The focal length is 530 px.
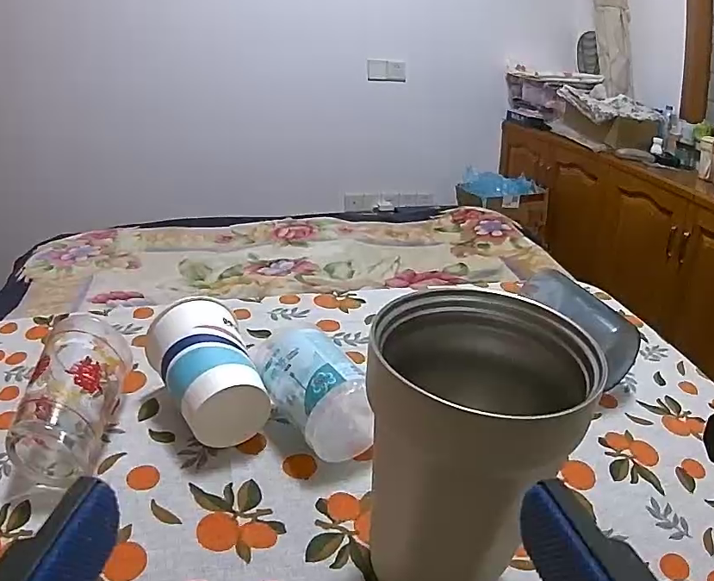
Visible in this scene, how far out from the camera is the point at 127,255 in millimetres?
1224

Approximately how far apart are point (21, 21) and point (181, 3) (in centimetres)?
66.7

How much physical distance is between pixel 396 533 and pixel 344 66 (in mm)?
2169

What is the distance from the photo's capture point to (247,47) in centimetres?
196.0

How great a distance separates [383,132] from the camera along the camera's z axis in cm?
227.3

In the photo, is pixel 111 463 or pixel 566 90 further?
pixel 566 90

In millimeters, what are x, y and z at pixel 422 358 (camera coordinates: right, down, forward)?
(28, 28, 220)

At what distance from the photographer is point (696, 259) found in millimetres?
1368

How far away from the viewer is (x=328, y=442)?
0.972ft

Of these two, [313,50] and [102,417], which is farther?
[313,50]

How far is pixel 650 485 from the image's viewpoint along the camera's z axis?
29.6cm

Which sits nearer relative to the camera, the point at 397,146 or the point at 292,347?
the point at 292,347

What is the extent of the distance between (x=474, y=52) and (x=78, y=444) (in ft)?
7.816

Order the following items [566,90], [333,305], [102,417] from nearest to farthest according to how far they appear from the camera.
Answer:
[102,417]
[333,305]
[566,90]

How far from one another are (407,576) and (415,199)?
7.633ft

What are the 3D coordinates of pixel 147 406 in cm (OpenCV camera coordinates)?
(-14.6, 8.0, 34.3)

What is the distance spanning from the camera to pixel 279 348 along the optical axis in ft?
1.086

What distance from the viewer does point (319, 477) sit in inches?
11.75

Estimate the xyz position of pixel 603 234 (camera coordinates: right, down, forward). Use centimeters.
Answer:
(90.0, -21.6, 178.6)

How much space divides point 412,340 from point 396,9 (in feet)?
7.226

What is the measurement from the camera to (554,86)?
196.9 cm

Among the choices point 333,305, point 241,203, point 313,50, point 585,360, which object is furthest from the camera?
point 241,203

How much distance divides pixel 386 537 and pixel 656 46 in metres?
2.348
